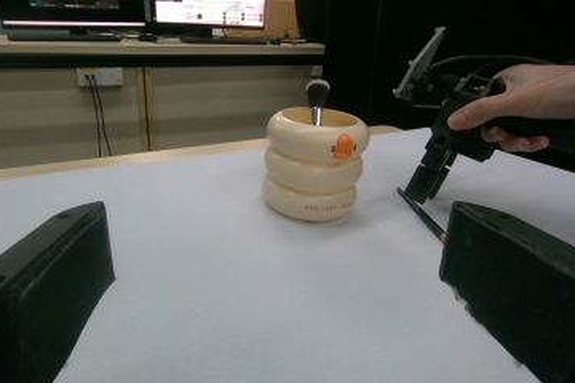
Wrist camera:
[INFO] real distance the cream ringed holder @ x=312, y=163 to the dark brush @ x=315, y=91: 9.4 centimeters
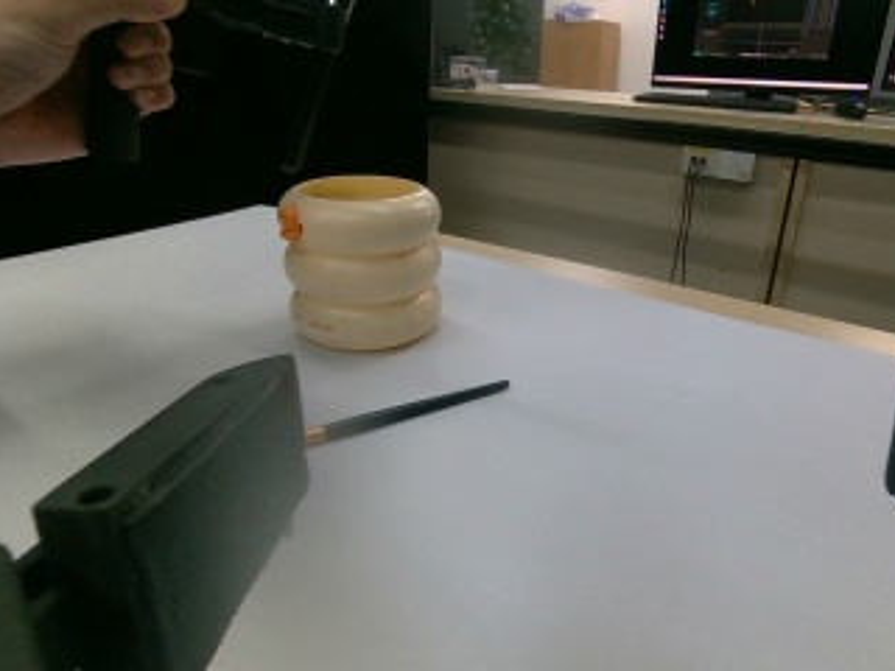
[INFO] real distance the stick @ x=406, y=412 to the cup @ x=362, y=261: 10.1 centimeters
